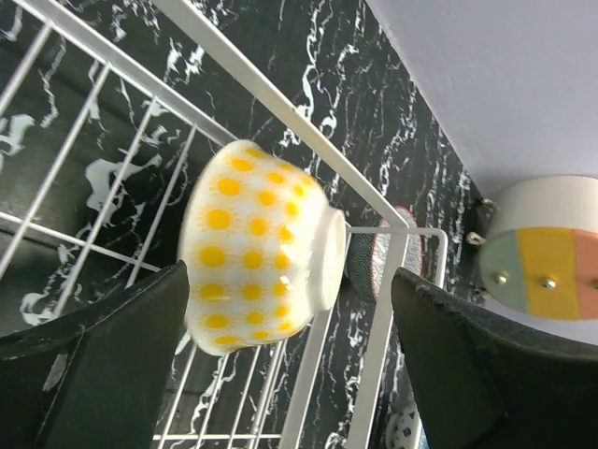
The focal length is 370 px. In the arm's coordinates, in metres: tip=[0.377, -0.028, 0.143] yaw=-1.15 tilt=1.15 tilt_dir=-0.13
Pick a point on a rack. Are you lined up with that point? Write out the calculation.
Rack: at (57, 19)
Spot straight below the gripper: (265, 271)
Error right in the picture ≈ -0.063 m
Error up in the picture ≈ 0.107 m
Picture right, in the arm's axes = (cos(yaw), sin(yaw)) = (cos(-1.15), sin(-1.15)) = (0.408, -0.913)
Picture up, in the arm's axes = (-sin(yaw), cos(yaw)) = (0.913, 0.408)
Move = error right * picture right + error up * picture up = -0.063 * (0.408, -0.913) + 0.107 * (0.913, 0.408) = (0.072, 0.101) m
Target = tip + move = (0.377, -0.028) + (0.072, 0.101) = (0.449, 0.073) m
Length of the move = sqrt(0.072^2 + 0.101^2) = 0.124 m
Lined up (within 0.02 m)? 0.124 >= 0.02, so no
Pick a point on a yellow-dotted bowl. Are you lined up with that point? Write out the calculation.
Yellow-dotted bowl: at (263, 242)
Spot straight below the gripper: (265, 271)
Error right in the picture ≈ -0.001 m
Error up in the picture ≈ 0.012 m
Picture right, in the arm's axes = (cos(yaw), sin(yaw)) = (cos(-1.15), sin(-1.15)) = (0.408, -0.913)
Picture up, in the arm's axes = (-sin(yaw), cos(yaw)) = (0.913, 0.408)
Move = error right * picture right + error up * picture up = -0.001 * (0.408, -0.913) + 0.012 * (0.913, 0.408) = (0.011, 0.006) m
Target = tip + move = (0.377, -0.028) + (0.011, 0.006) = (0.388, -0.022) m
Length of the move = sqrt(0.011^2 + 0.006^2) = 0.013 m
Lined up (within 0.02 m)? 0.013 < 0.02, so yes
